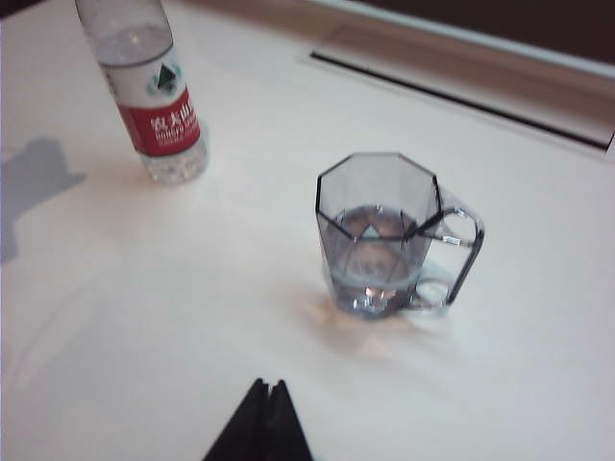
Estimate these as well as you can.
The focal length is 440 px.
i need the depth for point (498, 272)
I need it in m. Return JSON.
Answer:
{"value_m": 0.357}
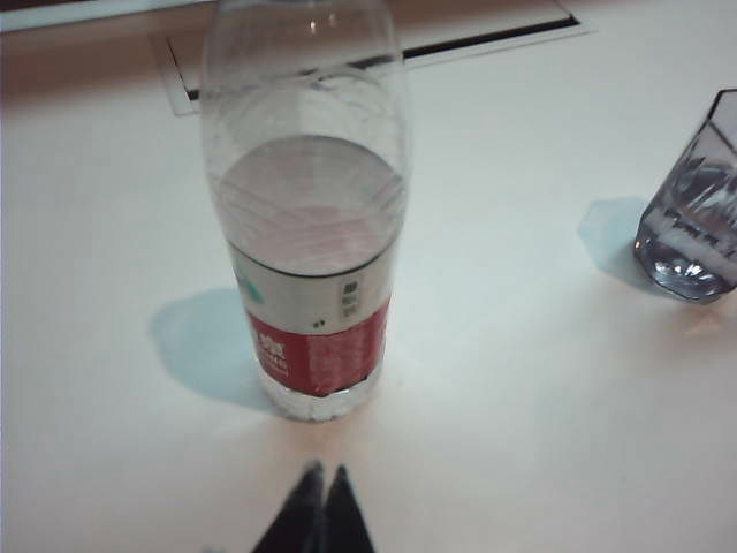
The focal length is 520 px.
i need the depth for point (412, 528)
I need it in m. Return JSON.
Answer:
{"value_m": 0.239}
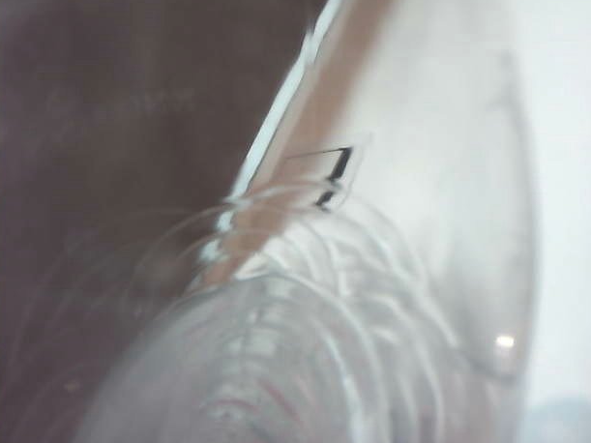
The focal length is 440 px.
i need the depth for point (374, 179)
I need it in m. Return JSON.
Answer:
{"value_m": 0.307}
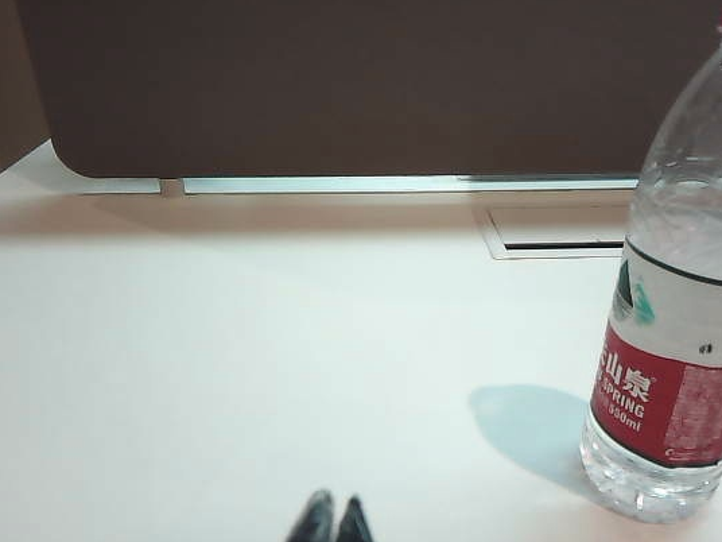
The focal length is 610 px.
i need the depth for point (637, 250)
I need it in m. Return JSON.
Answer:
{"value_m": 0.235}
